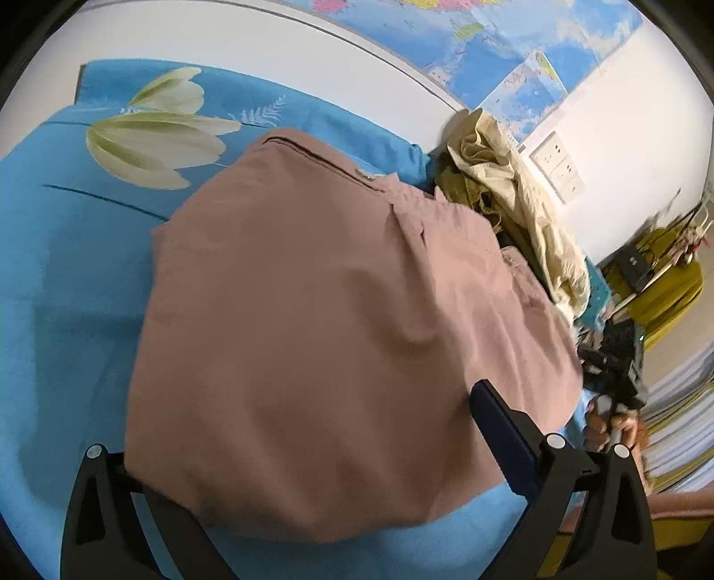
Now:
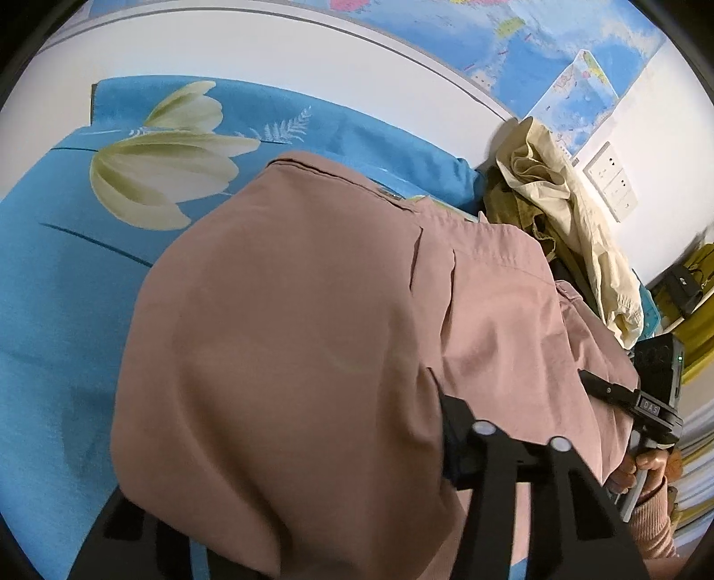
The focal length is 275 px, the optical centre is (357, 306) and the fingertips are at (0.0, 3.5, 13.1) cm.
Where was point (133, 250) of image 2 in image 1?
[140, 205]
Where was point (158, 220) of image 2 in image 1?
[159, 181]
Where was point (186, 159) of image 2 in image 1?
[178, 135]
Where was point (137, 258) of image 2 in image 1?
[145, 211]
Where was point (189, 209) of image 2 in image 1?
[187, 175]
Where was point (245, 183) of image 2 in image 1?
[236, 156]
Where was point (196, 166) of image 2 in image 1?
[189, 141]
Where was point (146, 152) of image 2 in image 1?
[140, 127]
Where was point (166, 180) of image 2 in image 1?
[163, 150]
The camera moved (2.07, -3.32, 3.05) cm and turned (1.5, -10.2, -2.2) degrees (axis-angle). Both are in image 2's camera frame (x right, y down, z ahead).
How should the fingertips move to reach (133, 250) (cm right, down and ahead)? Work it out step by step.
Match in image 1: (140, 205)
Lens distortion: significant, but it mostly cancels in the depth
Corrected for the turn = (140, 205) rotated by (-1.5, 10.2, 2.2) degrees = (215, 217)
Parallax in x = 215 − 133 = 82 px
Pixels from centre = 215 − 357 = -142 px
Depth = (focal length × move right − pixels from centre × move ahead) / parallax = (275 × 2.07 − (-142) × 3.05) / 82 = (569.25 − (-433.1)) / 82 = 1002.35 / 82 = 12.2 cm
Right of the camera ≈ -13.4 cm
Down from the camera ≈ -3.3 cm
Offset = (right, down, depth) − fingertips = (-13.4, -3.3, 12.2) − (0.0, 3.5, 13.1) = (-13.4, -6.8, -0.9) cm
Between the fingers? no
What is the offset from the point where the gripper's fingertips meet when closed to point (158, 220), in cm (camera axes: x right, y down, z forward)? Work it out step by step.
Match in image 1: (159, 181)
Lens distortion: too large to triangulate
Depth by eye ≈ 13.7 cm
Right of the camera ≈ -12.9 cm
Down from the camera ≈ -5.6 cm
Offset = (right, down, depth) − fingertips = (-12.9, -5.6, 13.7) − (0.0, 3.5, 13.1) = (-12.9, -9.1, 0.6) cm
Between the fingers? no
